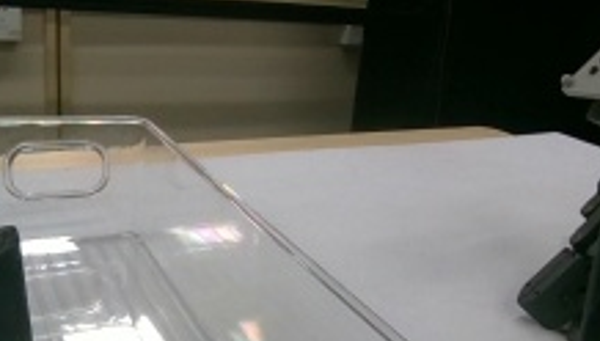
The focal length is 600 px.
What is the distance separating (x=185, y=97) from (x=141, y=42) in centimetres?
21.0

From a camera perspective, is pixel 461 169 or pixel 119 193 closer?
pixel 119 193

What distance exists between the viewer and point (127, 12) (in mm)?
1167

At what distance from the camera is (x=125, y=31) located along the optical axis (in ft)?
5.143

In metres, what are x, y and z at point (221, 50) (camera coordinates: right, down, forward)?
(-0.233, -0.348, 1.759)

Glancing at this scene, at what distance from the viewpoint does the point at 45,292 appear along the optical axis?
0.932 feet

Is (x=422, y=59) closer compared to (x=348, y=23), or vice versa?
(x=348, y=23)

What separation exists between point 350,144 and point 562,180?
21.5cm

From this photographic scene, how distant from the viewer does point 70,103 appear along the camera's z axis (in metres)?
1.537

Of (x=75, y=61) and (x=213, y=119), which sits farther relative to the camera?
(x=213, y=119)

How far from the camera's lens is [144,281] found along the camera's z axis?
306mm

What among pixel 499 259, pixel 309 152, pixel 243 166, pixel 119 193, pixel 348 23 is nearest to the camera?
pixel 119 193

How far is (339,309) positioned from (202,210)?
10.6cm

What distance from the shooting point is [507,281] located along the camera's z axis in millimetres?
373

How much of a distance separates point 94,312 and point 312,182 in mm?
249

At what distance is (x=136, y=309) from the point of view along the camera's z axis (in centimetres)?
28.2

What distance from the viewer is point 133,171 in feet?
1.100

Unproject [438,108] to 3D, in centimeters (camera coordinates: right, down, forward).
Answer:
(38.2, -17.0, 172.3)

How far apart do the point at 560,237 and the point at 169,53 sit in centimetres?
138.4

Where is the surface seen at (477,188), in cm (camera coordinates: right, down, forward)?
(15.3, 1.6, 53.7)

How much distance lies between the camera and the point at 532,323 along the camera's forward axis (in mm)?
330

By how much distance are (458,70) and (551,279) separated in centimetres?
144.1

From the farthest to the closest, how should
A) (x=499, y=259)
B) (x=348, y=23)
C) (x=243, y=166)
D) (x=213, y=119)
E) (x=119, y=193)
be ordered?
1. (x=213, y=119)
2. (x=348, y=23)
3. (x=243, y=166)
4. (x=499, y=259)
5. (x=119, y=193)
